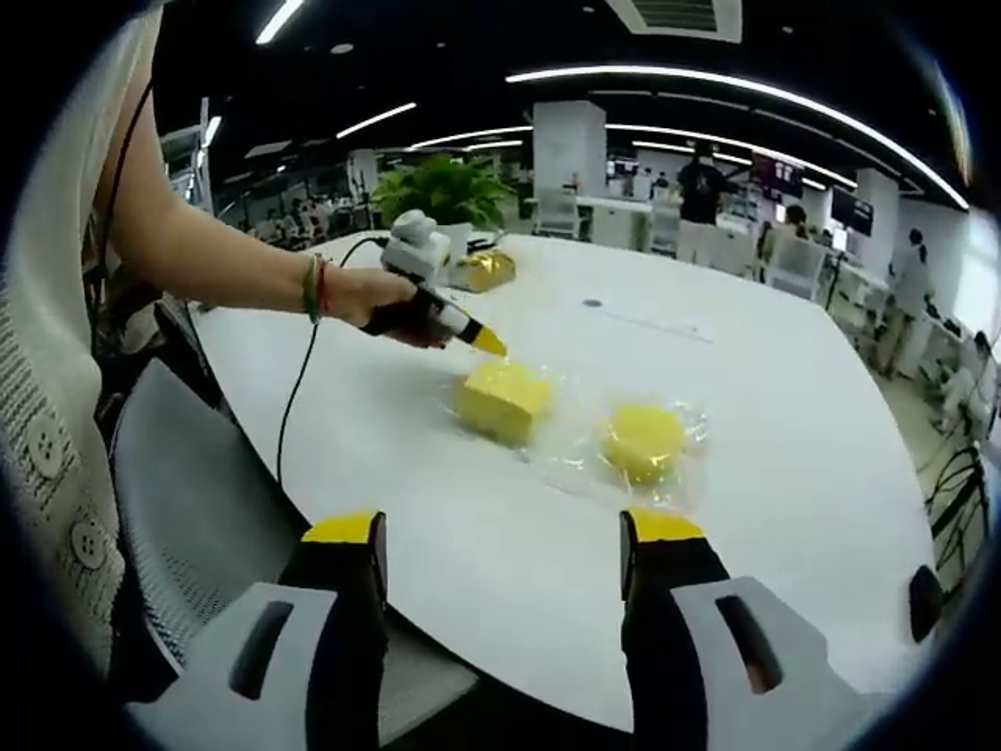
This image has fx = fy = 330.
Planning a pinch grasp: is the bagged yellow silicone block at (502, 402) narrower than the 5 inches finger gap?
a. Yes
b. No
a
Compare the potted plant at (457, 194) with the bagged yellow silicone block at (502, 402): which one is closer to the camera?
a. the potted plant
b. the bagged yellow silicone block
b
